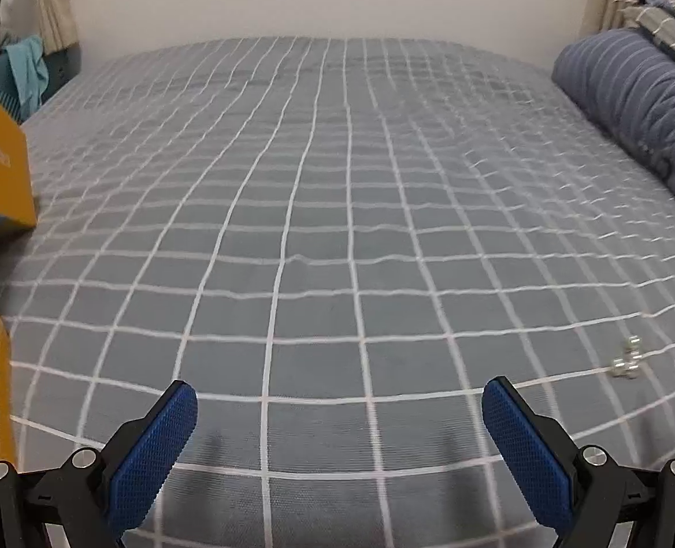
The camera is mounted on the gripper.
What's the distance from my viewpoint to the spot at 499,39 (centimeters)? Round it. 83 cm
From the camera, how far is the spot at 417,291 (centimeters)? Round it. 22 cm
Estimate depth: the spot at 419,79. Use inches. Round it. 27 in
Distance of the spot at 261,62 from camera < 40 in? yes
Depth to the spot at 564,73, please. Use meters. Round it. 0.70 m
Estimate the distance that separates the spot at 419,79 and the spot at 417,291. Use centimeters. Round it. 65 cm
